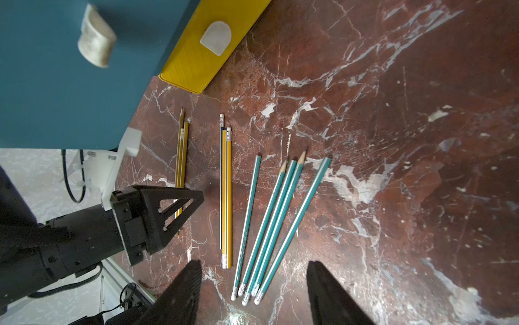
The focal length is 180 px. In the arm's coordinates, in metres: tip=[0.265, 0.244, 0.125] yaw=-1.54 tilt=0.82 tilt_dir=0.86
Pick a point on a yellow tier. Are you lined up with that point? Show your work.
Yellow tier: at (202, 54)
Where the gripper would land, going straight down: (325, 222)
Offset right in the picture ≈ -0.149 m
Offset up in the picture ≈ 0.200 m
Picture right, in the arm's axes = (cos(yaw), sin(yaw)) = (cos(-1.54), sin(-1.54)) = (0.031, -1.000)
Picture up, in the arm's axes = (-sin(yaw), cos(yaw)) = (1.000, 0.031)
Move = offset right * picture right + offset up * picture up = -0.149 * (0.031, -1.000) + 0.200 * (1.000, 0.031) = (0.195, 0.155) m
Target = tip + move = (0.265, 0.244) + (0.195, 0.155) = (0.460, 0.399) m
Length of the move = sqrt(0.195^2 + 0.155^2) = 0.249 m
Lined up (within 0.02 m)? 0.249 >= 0.02, so no
